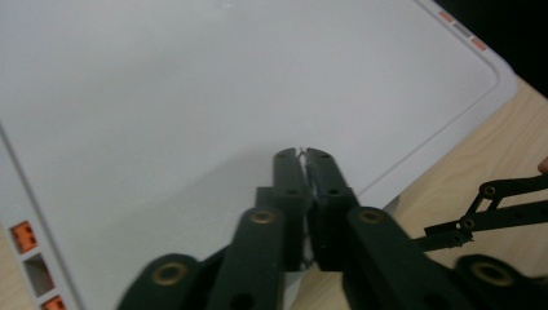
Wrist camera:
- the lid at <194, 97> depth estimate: 13.3 centimeters
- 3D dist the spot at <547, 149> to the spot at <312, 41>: 44.1 centimeters
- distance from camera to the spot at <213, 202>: 11.2 centimeters
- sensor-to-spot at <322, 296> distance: 25.1 centimeters
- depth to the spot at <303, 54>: 15.0 centimeters
